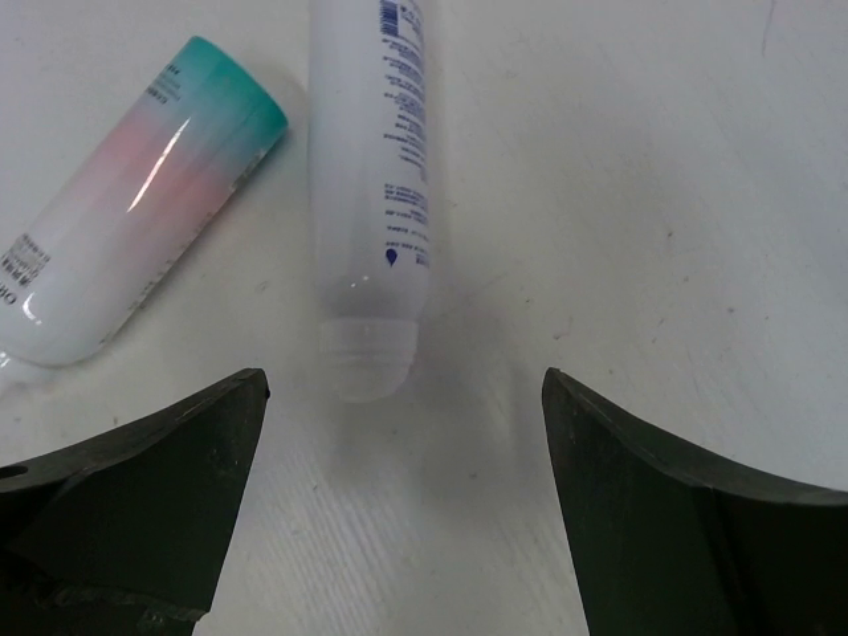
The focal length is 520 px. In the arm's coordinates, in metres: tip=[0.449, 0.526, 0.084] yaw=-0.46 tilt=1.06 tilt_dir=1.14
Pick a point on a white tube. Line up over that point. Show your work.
White tube: pixel (366, 60)
Where the gripper would land: (416, 392)
Error right in the picture: about -0.014 m
Error up in the picture: about 0.110 m
Picture right, in the arm's axes = (cos(yaw), sin(yaw)) = (cos(-0.46), sin(-0.46)) = (0.896, -0.444)
Picture up, in the arm's axes = (-sin(yaw), cos(yaw)) = (0.444, 0.896)
Move = error right * picture right + error up * picture up = -0.014 * (0.896, -0.444) + 0.110 * (0.444, 0.896) = (0.036, 0.105) m
New position = tip + move = (0.449, 0.526) + (0.036, 0.105) = (0.485, 0.631) m
Distance to move = sqrt(0.036^2 + 0.105^2) = 0.111 m
Lined up to begin with (within 0.02 m)? 0.111 >= 0.02, so no
